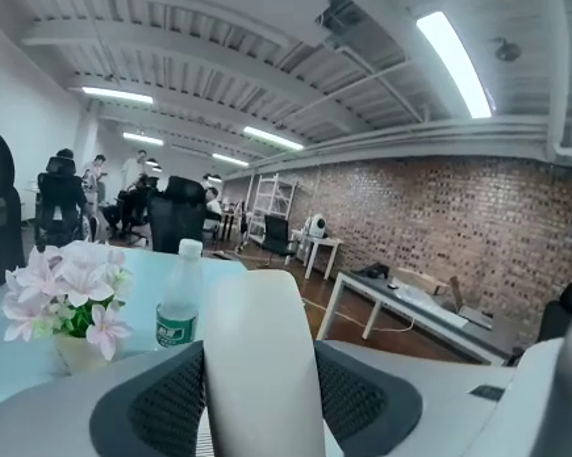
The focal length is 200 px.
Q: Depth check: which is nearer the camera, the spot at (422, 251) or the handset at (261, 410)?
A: The handset at (261, 410).
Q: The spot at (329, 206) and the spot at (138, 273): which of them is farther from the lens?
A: The spot at (329, 206).
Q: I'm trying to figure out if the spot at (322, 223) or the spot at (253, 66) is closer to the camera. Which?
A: The spot at (253, 66).
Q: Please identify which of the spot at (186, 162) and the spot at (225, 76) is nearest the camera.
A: The spot at (225, 76).
